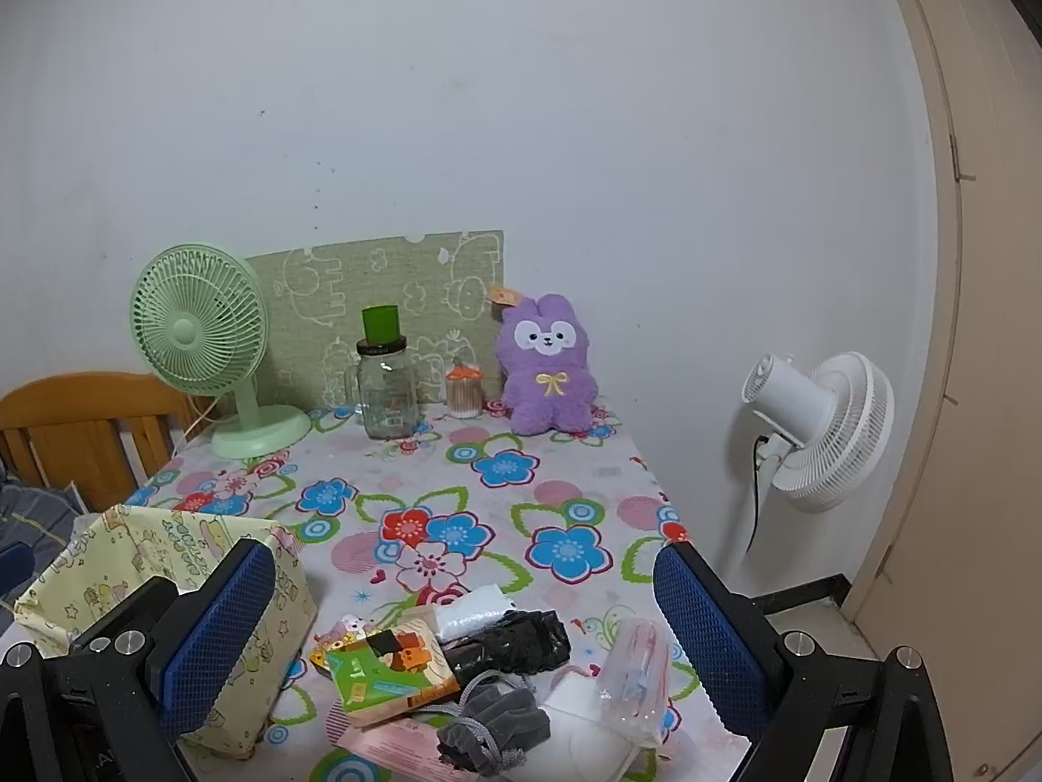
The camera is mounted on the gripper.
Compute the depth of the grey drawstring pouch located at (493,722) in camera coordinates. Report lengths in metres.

0.210 m

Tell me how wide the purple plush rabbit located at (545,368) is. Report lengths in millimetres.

125 mm

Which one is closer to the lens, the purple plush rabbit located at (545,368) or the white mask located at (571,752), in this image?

the white mask

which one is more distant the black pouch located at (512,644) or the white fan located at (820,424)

the white fan

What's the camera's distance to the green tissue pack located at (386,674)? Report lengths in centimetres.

24.4 cm

